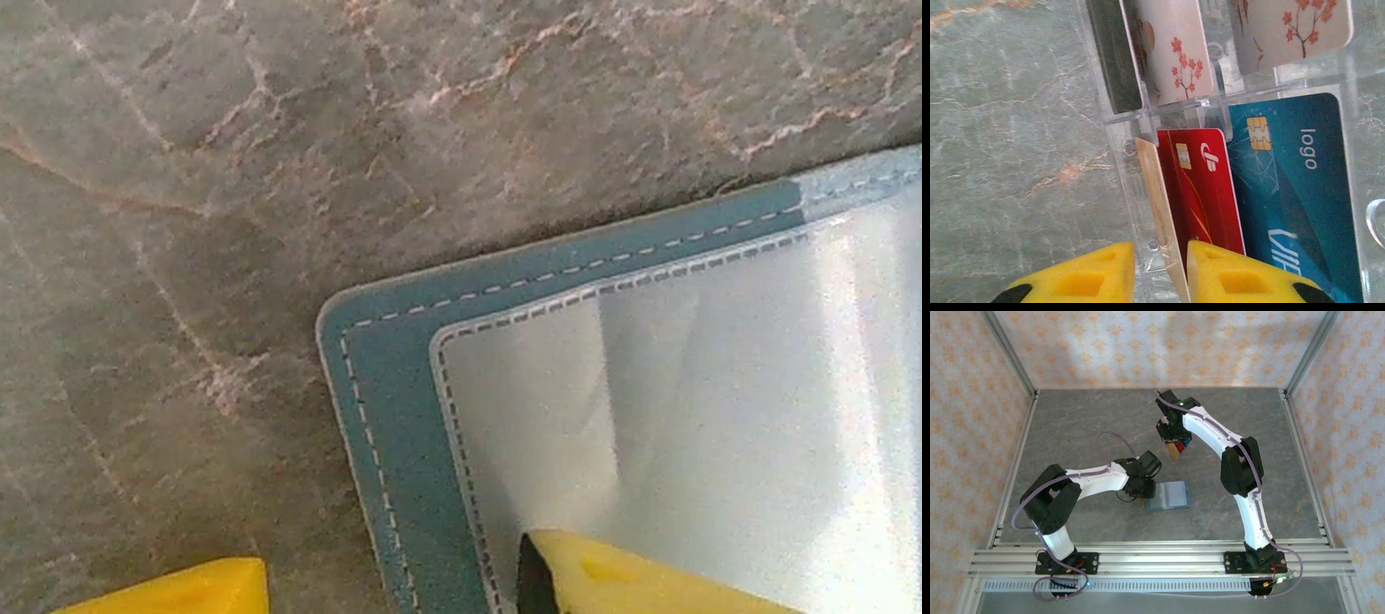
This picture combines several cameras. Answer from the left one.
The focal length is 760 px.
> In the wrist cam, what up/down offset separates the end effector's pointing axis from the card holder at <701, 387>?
19 millimeters up.
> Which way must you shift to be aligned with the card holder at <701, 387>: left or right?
Right.
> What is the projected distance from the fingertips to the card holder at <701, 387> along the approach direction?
About 13 millimeters.
